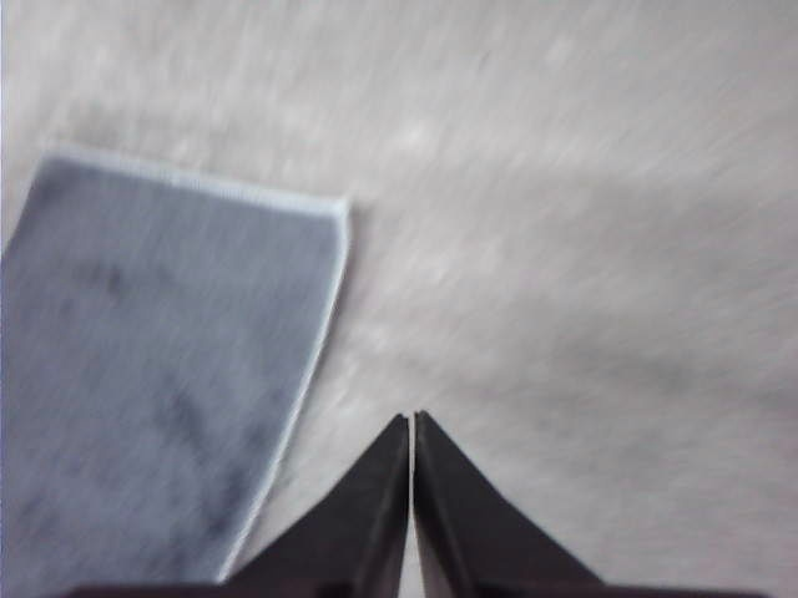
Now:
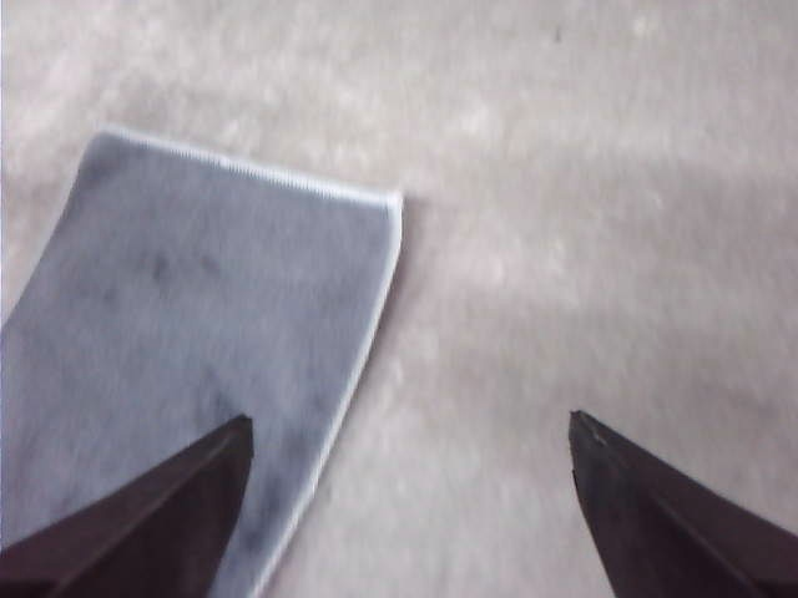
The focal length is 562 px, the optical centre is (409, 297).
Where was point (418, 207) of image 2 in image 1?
[364, 214]
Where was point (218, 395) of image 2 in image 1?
[178, 396]
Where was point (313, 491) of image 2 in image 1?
[275, 478]
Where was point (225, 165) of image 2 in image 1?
[175, 183]
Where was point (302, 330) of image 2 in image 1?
[258, 333]
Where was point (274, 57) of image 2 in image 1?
[223, 80]
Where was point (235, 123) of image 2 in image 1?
[186, 142]
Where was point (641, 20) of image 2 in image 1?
[555, 46]
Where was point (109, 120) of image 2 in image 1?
[58, 142]
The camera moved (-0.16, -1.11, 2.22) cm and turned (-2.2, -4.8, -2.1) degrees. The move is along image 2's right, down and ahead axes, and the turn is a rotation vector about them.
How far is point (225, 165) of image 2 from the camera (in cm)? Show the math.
Match in image 1: (175, 183)
Lens distortion: small
With the camera's turn undone = (175, 183) rotated by (2.2, 4.8, 2.1) degrees = (231, 157)
Disparity in y = 157 - 165 = -8 px, too small to triangulate
Depth ~ 32.3 cm
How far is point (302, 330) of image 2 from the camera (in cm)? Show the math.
Match in image 1: (258, 333)
Lens distortion: small
With the camera's turn undone = (258, 333) rotated by (2.2, 4.8, 2.1) degrees = (307, 306)
Disparity in y = 306 - 330 = -24 px
Pixels from centre = 306 - 297 = 9 px
Depth = (focal length * move down - pixels from centre * move ahead) / disparity = (562 * (-1.11) - 9 * 2.22) / (-24) = (-623.82 - 19.98) / (-24) = -643.8 / (-24) = 26.8 cm
